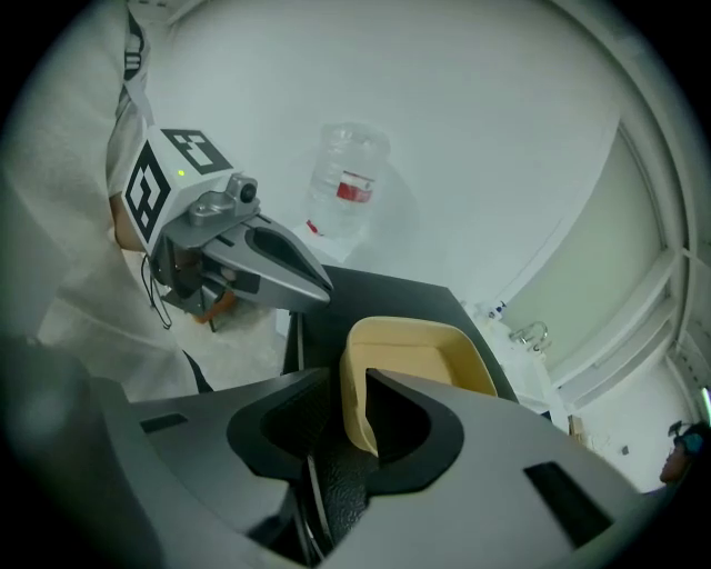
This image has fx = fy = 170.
[request] please estimate depth for the point at (x=487, y=203)
[reply] 24.2 inches
[request] Need depth of the point at (x=254, y=146) from the camera.
[reply] 30.7 inches
[request] Say the depth of the point at (x=348, y=228).
[reply] 28.0 inches
[request] Tell me the distance between the camera and the point at (x=254, y=280).
[reply] 4.1 inches
[request] How far is it from the point at (x=449, y=302) over to the point at (x=487, y=203)?
[reply] 25.7 inches
[request] Camera distance of the point at (x=366, y=258)?
[reply] 39.1 inches
[request] From where this photo was taken, how far away is the point at (x=449, y=302)?
[reply] 13.2 inches
